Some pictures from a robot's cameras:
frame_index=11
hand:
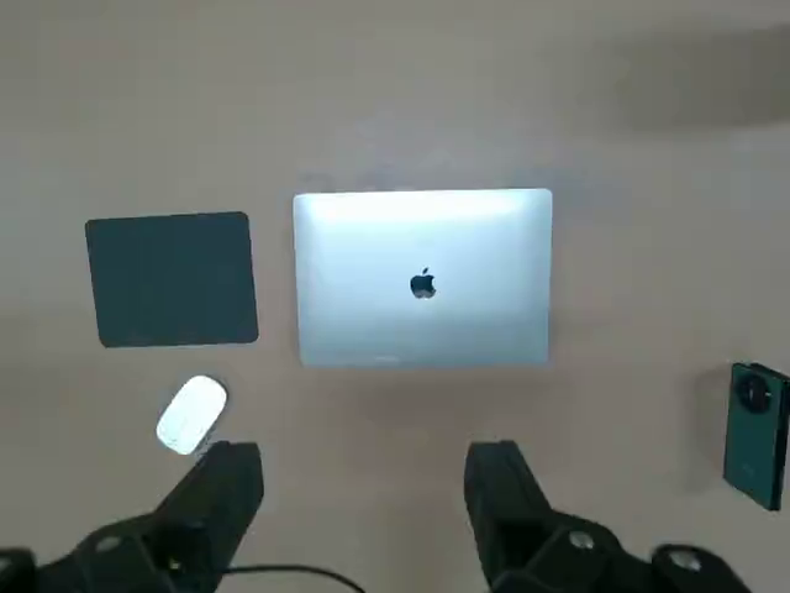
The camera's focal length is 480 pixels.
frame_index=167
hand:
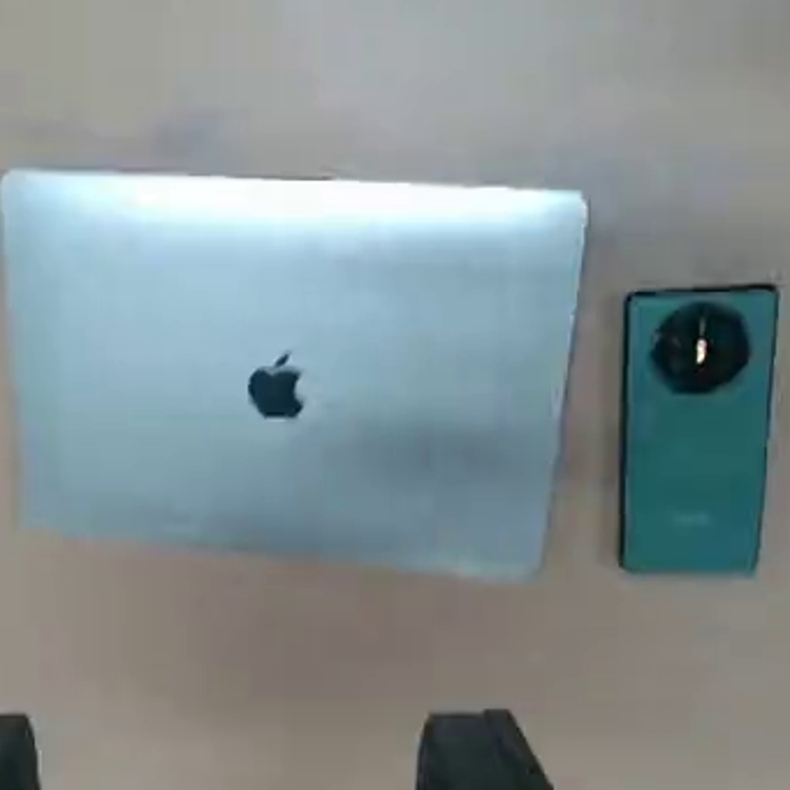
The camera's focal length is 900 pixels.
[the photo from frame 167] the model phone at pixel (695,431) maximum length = 16 centimetres
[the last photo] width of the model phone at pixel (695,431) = 7 centimetres
